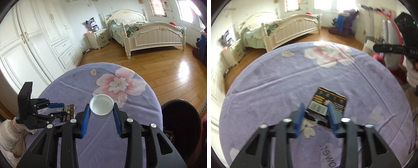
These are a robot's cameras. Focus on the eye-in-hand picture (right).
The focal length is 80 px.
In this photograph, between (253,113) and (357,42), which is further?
(357,42)

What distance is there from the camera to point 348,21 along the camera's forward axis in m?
1.658

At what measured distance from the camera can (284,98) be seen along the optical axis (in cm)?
14.0

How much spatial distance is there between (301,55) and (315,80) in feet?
0.350

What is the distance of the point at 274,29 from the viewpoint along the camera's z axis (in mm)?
971

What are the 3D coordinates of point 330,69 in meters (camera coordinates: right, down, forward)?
(0.037, -0.040, 0.188)

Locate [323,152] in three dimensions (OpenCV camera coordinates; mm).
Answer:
(12, 96, 87)

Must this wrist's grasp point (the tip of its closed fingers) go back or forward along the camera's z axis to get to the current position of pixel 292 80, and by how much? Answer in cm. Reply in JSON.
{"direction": "forward", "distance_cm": 3.5}

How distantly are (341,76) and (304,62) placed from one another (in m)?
0.100

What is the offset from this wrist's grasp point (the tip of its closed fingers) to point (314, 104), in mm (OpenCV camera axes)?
(-1, -7, -6)

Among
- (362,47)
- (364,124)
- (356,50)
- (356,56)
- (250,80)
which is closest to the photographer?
(364,124)

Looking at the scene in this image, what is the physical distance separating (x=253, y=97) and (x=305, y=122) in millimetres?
124

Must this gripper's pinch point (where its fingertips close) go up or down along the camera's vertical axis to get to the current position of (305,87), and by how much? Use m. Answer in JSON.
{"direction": "up", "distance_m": 0.033}

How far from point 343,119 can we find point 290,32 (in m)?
1.766

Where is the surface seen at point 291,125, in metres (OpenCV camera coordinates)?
(-0.024, 0.040, 0.072)

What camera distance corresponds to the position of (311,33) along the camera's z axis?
2.092 meters

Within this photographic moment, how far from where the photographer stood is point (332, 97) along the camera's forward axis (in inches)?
5.23

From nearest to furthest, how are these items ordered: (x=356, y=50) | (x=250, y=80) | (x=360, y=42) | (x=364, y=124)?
(x=364, y=124)
(x=250, y=80)
(x=356, y=50)
(x=360, y=42)

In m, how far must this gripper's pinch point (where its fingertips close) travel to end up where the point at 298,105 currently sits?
0.028

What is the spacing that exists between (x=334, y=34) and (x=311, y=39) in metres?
0.913

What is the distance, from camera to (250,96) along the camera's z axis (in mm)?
136

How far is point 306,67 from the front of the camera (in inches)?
7.50

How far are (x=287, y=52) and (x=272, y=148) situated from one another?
0.862 ft

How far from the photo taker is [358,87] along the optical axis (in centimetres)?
15.6

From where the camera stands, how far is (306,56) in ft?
0.723

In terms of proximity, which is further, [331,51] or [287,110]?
[331,51]
